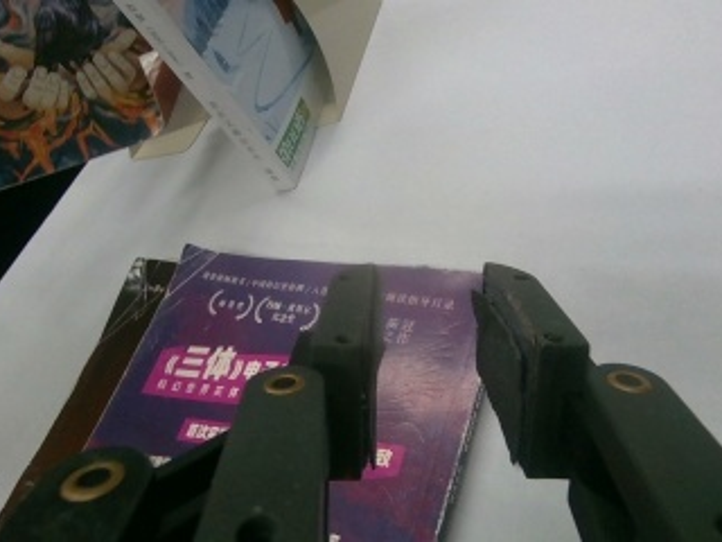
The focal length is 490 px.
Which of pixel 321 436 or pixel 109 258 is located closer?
pixel 321 436

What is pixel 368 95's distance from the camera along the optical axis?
31.7 centimetres

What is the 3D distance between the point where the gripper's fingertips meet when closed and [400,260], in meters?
0.119

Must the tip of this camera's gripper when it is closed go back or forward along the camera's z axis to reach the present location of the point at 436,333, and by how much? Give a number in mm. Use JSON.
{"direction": "forward", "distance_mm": 61}

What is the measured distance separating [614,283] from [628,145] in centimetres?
6.6

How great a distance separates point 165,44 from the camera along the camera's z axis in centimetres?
22.9

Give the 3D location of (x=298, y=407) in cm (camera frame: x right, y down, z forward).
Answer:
(-0.8, 1.8, 6.6)

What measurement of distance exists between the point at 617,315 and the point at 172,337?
0.198 meters

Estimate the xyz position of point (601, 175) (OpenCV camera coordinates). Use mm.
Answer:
(100, -40, 199)

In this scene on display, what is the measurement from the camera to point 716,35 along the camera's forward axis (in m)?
0.206

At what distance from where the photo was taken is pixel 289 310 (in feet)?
0.702

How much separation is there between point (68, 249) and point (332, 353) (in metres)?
0.426

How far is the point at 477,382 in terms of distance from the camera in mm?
158

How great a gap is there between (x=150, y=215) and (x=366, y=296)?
13.30 inches

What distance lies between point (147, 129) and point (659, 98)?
1.017 ft

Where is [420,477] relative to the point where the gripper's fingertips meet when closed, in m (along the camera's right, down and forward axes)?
(0.004, 0.057, 0.037)

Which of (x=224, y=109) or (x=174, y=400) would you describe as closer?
(x=174, y=400)

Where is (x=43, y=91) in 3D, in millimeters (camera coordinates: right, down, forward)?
(-193, -110, 308)

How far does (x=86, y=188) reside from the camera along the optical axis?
0.478 m

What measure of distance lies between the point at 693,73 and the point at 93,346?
364 mm

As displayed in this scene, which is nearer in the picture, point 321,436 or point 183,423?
point 321,436

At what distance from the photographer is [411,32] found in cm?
33.4

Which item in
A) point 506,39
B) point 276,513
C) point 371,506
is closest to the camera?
point 276,513

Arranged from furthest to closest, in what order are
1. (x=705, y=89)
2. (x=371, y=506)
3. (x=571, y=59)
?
(x=571, y=59) > (x=705, y=89) > (x=371, y=506)

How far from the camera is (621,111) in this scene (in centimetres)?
21.0

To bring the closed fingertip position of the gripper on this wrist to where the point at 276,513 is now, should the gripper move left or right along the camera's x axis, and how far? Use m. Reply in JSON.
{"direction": "left", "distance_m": 0.023}

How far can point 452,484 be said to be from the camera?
14.7 cm
